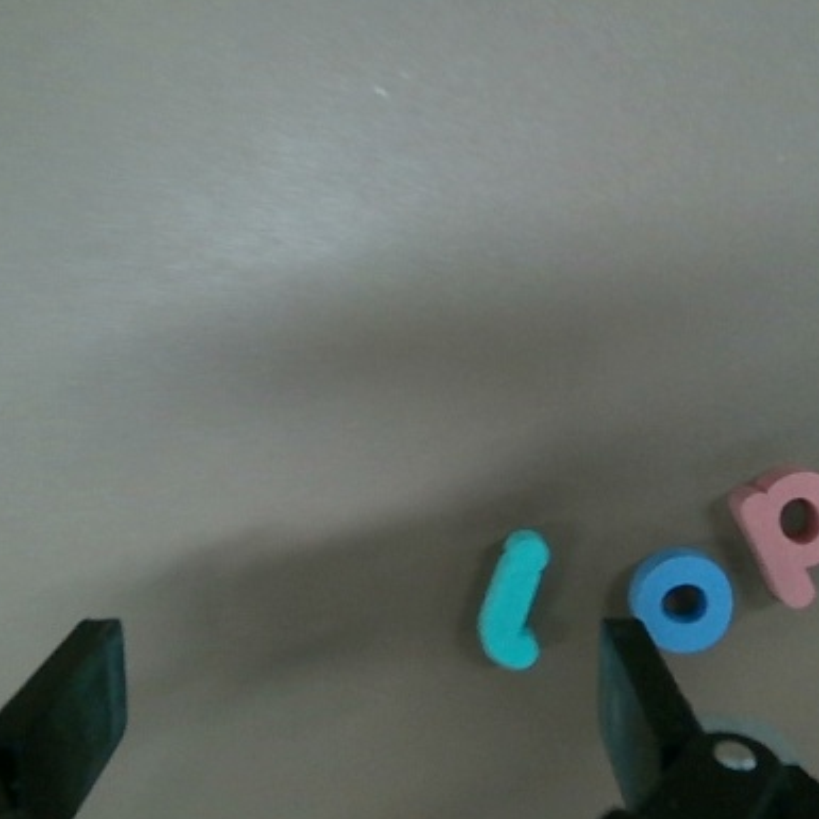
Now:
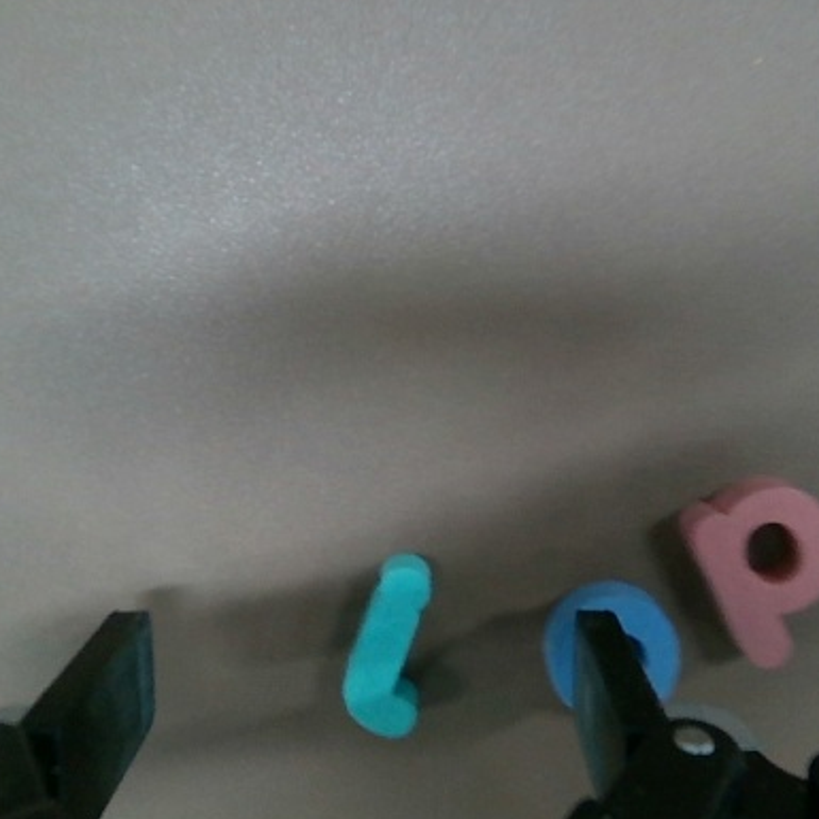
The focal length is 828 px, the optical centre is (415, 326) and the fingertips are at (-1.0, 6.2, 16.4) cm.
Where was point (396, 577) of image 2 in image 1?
[519, 548]
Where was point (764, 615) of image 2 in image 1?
[794, 568]
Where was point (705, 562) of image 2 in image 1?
[749, 530]
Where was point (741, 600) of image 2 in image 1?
[776, 558]
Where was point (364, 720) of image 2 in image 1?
[496, 654]
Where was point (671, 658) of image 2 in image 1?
[725, 602]
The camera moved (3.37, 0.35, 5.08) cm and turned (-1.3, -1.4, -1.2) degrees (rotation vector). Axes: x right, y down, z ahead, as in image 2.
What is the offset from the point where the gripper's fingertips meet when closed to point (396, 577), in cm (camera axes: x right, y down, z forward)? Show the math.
Match in image 1: (519, 548)
Lens distortion: small
Without the rotation = (519, 548) rotated by (1.3, 1.4, 1.2) degrees = (534, 531)
Disparity in x = 534 - 396 = 138 px
Pixels from centre = 534 - 415 = 119 px
Depth = (focal length * move right - pixels from centre * move ahead) / disparity = (828 * 3.37 - 119 * 5.08) / 138 = (2790.36 - 604.52) / 138 = 2185.84 / 138 = 15.8 cm
Right of the camera = (x - centre x) * depth / focal length = (396 - 415) * 15.8 / 828 = -0.4 cm
Down from the camera = (y - centre y) * depth / focal length = (577 - 326) * 15.8 / 828 = 4.8 cm
Offset = (right, down, depth) - fingertips = (-0.4, 4.8, 15.8) - (-1.0, 6.2, 16.4) = (0.6, -1.4, -0.6) cm
Between the fingers? maybe
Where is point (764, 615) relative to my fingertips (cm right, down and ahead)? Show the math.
Match in image 1: (794, 568)
Lens distortion: small
Without the rotation = (794, 568) rotated by (1.3, 1.4, 1.2) degrees = (811, 559)
Disparity in y = 559 - 615 = -56 px
Pixels from centre = 559 - 326 = 233 px
Depth = (focal length * move down - pixels from centre * move ahead) / disparity = (828 * 0.35 - 233 * 5.08) / (-56) = (289.8 - 1183.64) / (-56) = -893.84 / (-56) = 16.0 cm
Right of the camera = (x - centre x) * depth / focal length = (764 - 415) * 16.0 / 828 = 6.7 cm
Down from the camera = (y - centre y) * depth / focal length = (615 - 326) * 16.0 / 828 = 5.6 cm
Offset = (right, down, depth) - fingertips = (6.7, 5.6, 16.0) - (-1.0, 6.2, 16.4) = (7.7, -0.6, -0.4) cm
Between the fingers? no
